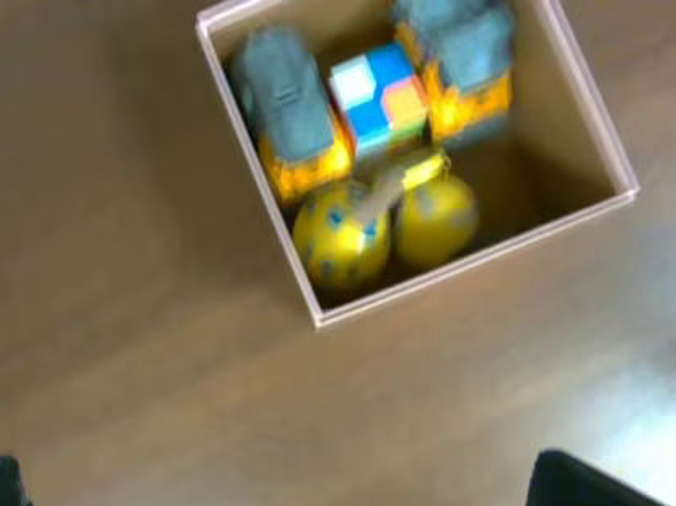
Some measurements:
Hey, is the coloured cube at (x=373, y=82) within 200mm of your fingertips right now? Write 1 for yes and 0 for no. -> 0
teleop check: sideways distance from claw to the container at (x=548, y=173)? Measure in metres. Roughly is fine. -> Right: 0.18m.
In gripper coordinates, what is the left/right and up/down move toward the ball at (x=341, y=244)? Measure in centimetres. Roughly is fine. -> Right: 4cm / down: 5cm.
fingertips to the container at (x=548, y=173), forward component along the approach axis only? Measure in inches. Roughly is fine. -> 11in.
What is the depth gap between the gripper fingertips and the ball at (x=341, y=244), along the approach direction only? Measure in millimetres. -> 238mm.
